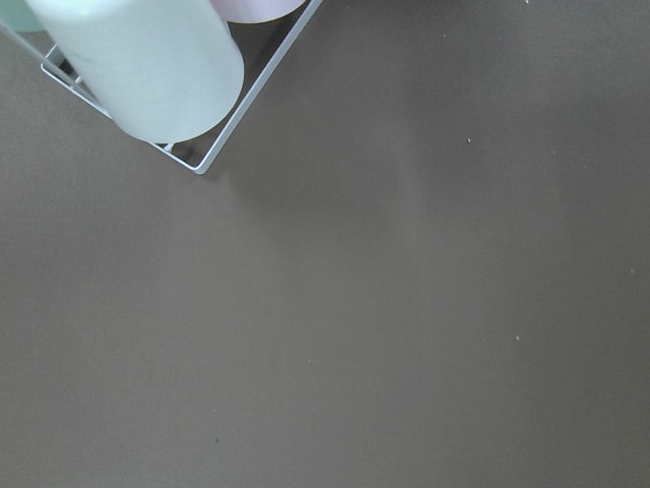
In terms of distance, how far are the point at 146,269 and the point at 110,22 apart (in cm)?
18.5

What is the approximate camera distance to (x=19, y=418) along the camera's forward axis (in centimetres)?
31.9

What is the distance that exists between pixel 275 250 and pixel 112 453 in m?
0.175

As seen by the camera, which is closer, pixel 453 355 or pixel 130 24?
pixel 130 24

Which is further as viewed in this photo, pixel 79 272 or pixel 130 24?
pixel 79 272

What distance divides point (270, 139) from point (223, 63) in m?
0.106

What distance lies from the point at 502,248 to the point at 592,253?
0.206 feet

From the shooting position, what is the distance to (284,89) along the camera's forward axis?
1.103 ft

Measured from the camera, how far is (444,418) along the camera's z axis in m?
0.319

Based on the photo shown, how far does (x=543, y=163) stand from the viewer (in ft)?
1.089

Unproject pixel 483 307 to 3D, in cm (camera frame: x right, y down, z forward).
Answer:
(10.9, 4.2, 32.4)

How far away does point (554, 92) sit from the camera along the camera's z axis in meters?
0.336

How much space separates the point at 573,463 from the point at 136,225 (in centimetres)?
33.9

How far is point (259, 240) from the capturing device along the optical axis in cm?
32.8

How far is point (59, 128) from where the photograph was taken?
0.334 m

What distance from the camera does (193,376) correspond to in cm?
32.1

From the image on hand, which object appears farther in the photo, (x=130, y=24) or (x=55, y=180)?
(x=55, y=180)

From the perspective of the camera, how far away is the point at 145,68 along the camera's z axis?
19.9cm

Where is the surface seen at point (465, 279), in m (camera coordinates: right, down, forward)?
(0.097, 0.022, 0.326)

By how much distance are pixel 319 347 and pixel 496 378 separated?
122 millimetres

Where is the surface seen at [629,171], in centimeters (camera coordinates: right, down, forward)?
(21.4, -5.3, 33.1)
